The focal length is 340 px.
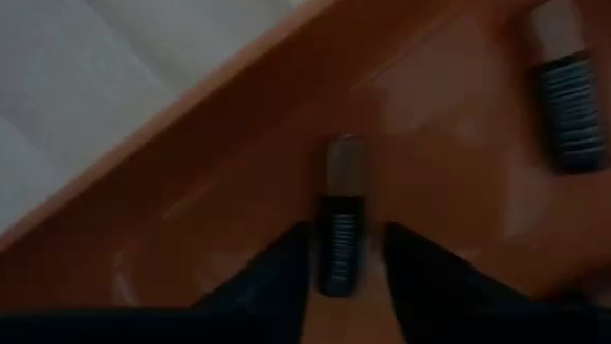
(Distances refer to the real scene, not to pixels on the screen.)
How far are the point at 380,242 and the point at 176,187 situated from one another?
0.234 feet

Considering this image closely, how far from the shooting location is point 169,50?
4.34 inches

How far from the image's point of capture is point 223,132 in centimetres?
10.6

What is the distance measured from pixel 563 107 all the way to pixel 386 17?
6.4 centimetres

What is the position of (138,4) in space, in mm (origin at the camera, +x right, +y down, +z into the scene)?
(-52, -52, 108)

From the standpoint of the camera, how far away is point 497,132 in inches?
4.44

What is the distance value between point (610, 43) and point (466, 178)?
0.063 metres

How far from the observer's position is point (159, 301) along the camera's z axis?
0.123m

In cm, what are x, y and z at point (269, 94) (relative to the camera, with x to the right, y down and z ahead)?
(-1.1, -2.3, 10.3)

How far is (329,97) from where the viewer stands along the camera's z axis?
0.111m

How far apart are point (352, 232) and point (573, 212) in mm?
81

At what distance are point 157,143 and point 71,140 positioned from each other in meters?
0.062

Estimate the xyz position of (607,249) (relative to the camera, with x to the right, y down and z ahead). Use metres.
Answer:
(0.109, 0.028, 0.119)

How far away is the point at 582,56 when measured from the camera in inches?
4.05

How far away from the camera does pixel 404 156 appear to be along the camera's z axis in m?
0.114

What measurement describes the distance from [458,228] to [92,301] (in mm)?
127

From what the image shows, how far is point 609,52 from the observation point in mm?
108

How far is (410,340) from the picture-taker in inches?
3.51
